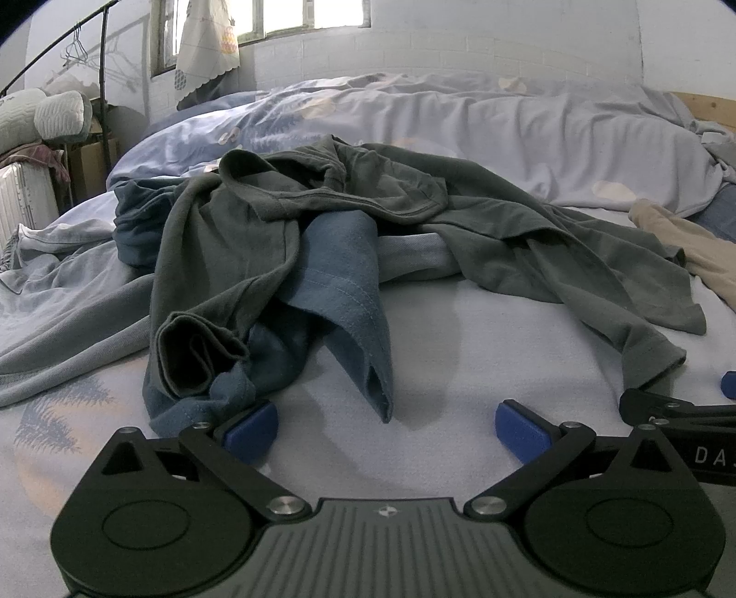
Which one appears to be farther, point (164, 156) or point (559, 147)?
point (164, 156)

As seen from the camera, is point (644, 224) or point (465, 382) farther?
point (644, 224)

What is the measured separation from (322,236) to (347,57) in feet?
3.861

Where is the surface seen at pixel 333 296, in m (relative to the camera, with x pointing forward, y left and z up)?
(0.152, 0.023, 0.011)

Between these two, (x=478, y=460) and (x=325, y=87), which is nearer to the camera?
(x=478, y=460)

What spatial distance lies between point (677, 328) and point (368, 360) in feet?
0.763

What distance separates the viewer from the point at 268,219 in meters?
0.192

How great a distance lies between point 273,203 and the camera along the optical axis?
0.192 meters

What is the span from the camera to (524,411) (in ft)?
0.396

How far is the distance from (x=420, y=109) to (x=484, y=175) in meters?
0.521

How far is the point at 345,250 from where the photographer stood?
0.571 feet

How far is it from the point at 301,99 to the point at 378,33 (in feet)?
1.794

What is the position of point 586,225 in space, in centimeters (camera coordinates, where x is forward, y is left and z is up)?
(29.9, -20.6, 9.8)

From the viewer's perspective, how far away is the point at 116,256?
0.937 ft

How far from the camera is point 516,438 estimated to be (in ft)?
0.393

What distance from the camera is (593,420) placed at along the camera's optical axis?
0.140m

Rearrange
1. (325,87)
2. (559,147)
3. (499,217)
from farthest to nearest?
(325,87) → (559,147) → (499,217)

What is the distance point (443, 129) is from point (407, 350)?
2.093 feet

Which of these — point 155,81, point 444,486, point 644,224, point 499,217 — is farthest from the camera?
point 155,81

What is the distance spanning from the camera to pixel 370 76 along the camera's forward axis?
2.843ft

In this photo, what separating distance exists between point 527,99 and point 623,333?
0.826m

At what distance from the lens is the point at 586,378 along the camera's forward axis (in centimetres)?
16.0

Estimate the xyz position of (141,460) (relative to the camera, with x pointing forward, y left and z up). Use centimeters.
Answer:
(6.5, 6.1, -3.5)
